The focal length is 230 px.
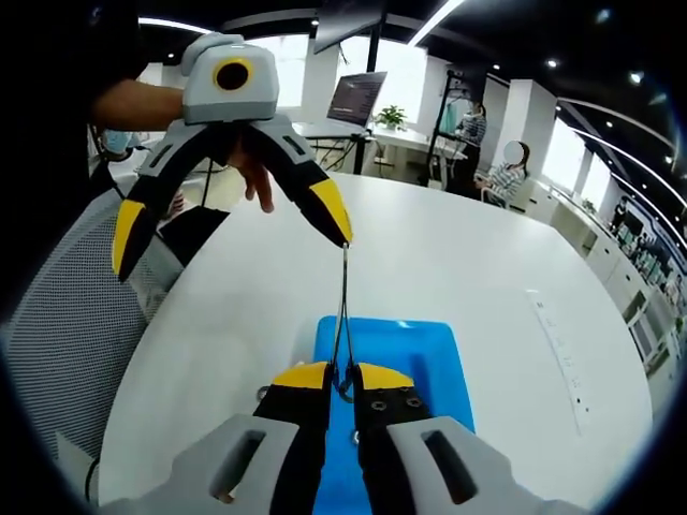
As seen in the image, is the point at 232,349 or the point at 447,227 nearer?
the point at 232,349

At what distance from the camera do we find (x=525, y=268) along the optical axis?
15.29 inches

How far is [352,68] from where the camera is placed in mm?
2777

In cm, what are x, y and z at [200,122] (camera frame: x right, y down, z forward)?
(-11.2, -10.8, 12.4)

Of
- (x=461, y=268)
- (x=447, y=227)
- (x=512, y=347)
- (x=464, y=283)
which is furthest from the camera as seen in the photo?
(x=447, y=227)

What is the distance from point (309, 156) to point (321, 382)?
15.0cm

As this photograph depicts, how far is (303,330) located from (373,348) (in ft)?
0.25

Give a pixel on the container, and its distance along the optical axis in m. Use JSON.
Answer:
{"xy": [429, 354], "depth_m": 0.204}

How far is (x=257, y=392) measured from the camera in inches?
6.70

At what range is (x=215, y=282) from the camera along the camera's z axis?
265mm

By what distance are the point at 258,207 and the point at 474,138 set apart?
1.92 meters

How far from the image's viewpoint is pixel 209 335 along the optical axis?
20.5 centimetres

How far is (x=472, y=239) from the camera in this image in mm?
444

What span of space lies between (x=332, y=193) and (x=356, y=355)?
0.504ft

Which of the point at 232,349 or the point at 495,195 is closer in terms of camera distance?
the point at 232,349

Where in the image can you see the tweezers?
(344,311)

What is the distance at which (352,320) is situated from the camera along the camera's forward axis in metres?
0.19

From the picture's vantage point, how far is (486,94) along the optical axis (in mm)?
2659

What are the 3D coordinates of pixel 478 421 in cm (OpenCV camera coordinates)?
(13.5, 16.1, 15.9)
